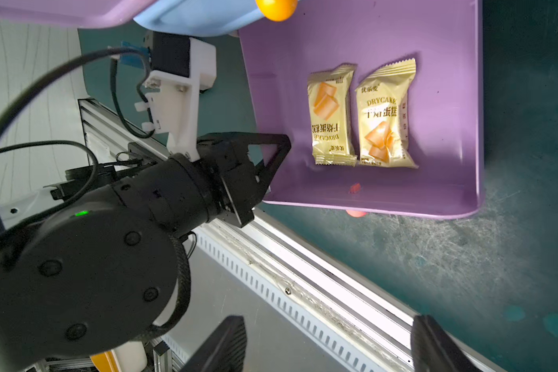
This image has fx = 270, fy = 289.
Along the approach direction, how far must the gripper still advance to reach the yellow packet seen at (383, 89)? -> Still 0.180 metres.
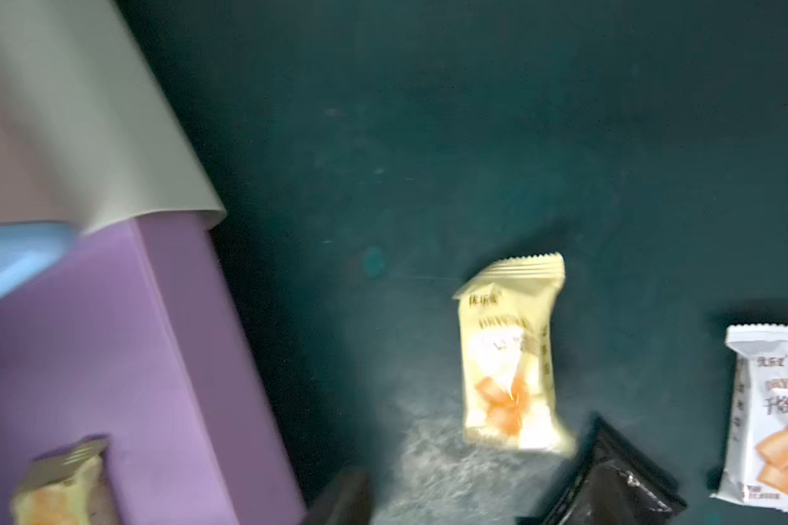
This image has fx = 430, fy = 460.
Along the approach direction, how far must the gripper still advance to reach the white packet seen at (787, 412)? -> Still 0.091 metres.
